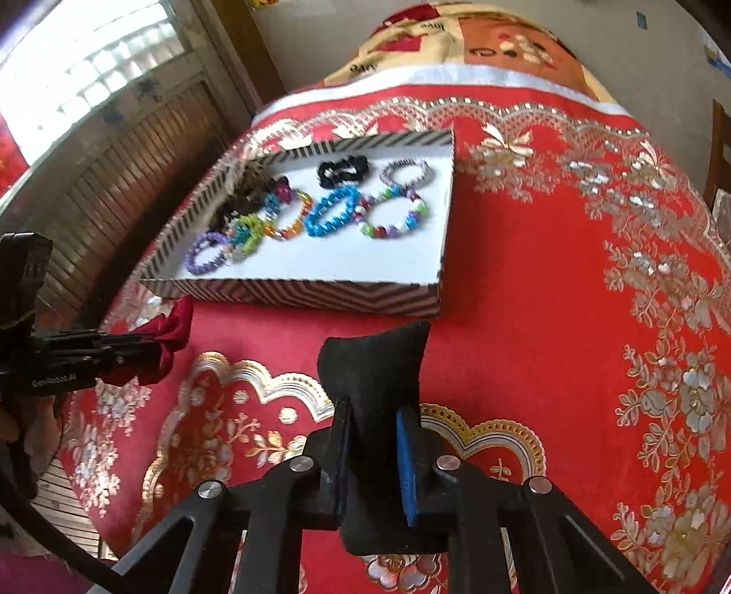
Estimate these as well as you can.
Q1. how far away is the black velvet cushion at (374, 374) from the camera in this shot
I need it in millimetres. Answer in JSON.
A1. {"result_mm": 116}

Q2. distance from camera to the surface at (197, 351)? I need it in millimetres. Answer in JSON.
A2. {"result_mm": 238}

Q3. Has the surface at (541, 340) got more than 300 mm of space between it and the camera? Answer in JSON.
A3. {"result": false}

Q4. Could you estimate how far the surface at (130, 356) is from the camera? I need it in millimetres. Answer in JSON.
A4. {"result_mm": 164}

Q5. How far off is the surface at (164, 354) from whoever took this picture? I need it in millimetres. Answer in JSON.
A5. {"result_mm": 181}

